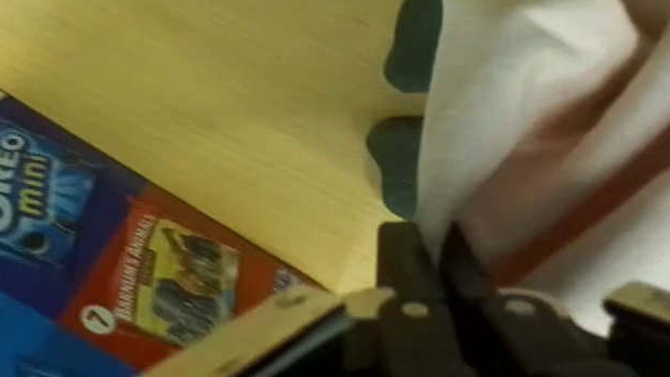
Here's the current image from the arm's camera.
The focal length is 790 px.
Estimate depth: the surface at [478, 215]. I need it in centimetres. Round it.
about 16 cm
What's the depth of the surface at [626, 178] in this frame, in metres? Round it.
about 0.17 m
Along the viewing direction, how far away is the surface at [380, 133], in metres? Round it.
about 0.37 m
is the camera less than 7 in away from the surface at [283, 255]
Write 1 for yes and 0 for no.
0
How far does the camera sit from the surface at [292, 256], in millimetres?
about 415 mm
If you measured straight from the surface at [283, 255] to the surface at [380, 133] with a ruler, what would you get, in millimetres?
about 91 mm
